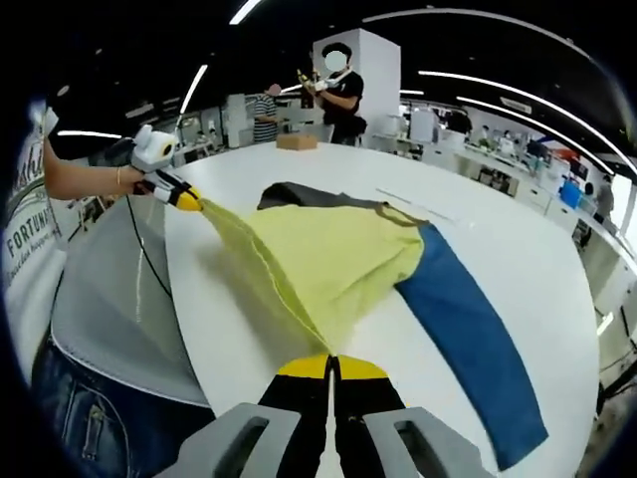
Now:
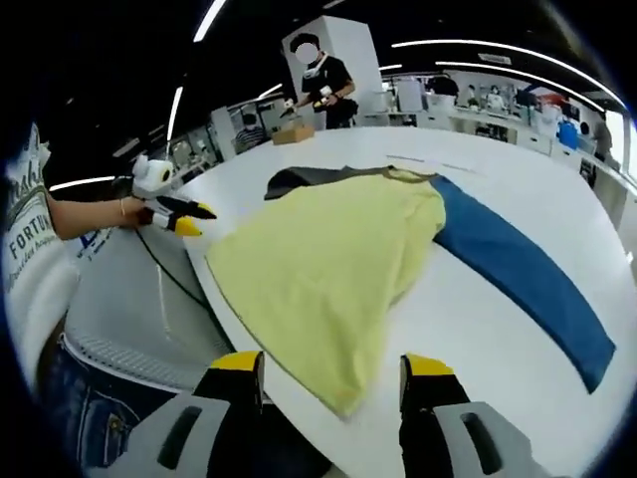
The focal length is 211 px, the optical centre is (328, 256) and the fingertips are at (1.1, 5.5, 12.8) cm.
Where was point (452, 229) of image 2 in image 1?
[418, 280]
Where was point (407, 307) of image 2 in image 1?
[348, 350]
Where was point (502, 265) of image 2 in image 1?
[451, 328]
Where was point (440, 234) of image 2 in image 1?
[404, 282]
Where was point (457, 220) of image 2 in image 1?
[428, 272]
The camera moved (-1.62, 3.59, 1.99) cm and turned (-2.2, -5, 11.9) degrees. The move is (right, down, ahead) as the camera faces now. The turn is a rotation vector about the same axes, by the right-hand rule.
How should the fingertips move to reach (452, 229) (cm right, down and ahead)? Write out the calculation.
Same point in image 1: (418, 280)
Lens distortion: too large to triangulate
Estimated depth: about 25.6 cm
Right of the camera: about 17.1 cm
Down from the camera: about -3.7 cm
Offset = (right, down, depth) - fingertips = (17.1, -3.7, 25.6) - (1.1, 5.5, 12.8) = (16.0, -9.2, 12.8) cm
Is that point where the fingertips would close? no
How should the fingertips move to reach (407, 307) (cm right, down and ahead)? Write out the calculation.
Same point in image 1: (348, 350)
Lens distortion: too large to triangulate
Estimated depth: about 19.2 cm
Right of the camera: about 7.7 cm
Down from the camera: about 4.9 cm
Offset = (right, down, depth) - fingertips = (7.7, 4.9, 19.2) - (1.1, 5.5, 12.8) = (6.6, -0.6, 6.4) cm
Is that point where the fingertips would close? no
